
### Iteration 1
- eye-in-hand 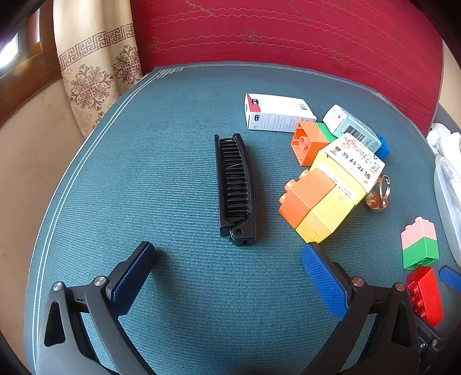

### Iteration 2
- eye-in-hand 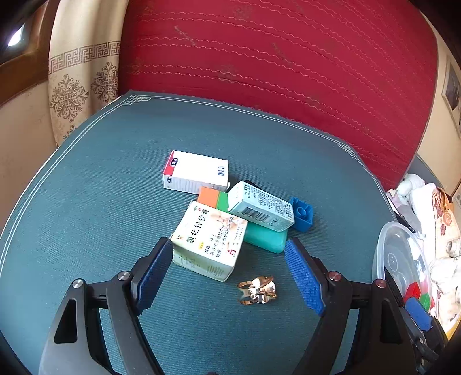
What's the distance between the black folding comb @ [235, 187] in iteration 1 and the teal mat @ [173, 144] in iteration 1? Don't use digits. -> ninety-three millimetres
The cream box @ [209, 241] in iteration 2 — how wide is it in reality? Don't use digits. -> forty-eight millimetres
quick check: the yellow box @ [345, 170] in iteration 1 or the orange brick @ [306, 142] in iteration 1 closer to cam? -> the yellow box
